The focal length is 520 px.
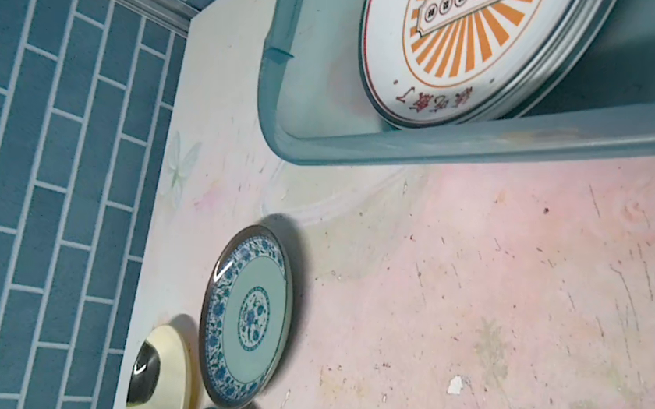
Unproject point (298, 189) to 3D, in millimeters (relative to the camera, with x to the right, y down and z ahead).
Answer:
(-22, -10, 487)

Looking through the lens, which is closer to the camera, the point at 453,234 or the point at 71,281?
the point at 453,234

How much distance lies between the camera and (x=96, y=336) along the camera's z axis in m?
0.771

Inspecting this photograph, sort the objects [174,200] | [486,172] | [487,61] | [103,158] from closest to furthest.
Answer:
[487,61] → [486,172] → [174,200] → [103,158]

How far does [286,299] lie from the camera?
43.8cm

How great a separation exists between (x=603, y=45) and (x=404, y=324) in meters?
0.192

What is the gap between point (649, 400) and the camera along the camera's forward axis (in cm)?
20.4

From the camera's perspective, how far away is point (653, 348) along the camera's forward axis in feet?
0.685

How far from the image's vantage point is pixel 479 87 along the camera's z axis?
284mm

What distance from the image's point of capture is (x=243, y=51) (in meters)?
0.657

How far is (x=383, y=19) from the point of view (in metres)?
0.372

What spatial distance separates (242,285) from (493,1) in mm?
326

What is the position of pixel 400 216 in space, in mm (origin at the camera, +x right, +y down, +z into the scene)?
(54, 9, 368)

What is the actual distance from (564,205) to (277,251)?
0.897ft

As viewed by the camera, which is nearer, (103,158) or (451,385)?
(451,385)

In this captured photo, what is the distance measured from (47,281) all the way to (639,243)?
72.6 centimetres

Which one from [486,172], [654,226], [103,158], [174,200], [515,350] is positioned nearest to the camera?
[654,226]

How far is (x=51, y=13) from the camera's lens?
78.3 cm

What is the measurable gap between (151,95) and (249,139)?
0.315m

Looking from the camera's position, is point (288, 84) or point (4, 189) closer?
point (288, 84)

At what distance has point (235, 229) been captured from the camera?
0.564 meters

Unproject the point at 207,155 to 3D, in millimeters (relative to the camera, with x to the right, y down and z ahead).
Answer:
(-134, -50, 669)

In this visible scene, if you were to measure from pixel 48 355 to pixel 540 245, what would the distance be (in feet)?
2.245
